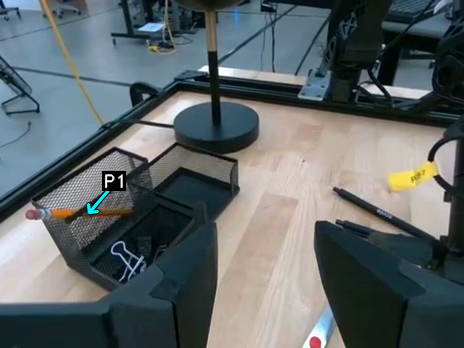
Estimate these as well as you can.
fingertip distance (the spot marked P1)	246 mm.
